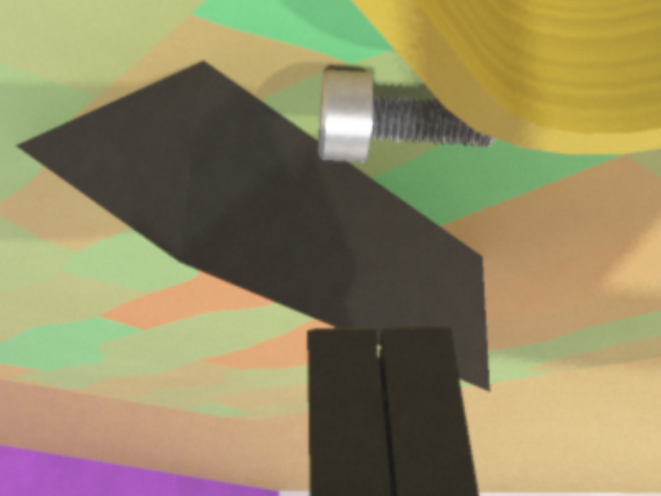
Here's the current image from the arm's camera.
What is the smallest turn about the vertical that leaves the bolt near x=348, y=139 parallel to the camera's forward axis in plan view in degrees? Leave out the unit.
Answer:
86
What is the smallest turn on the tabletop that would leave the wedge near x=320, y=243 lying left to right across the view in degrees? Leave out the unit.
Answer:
55
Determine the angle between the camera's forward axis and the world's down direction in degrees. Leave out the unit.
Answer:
69
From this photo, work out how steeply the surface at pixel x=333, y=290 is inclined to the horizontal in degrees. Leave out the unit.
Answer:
90
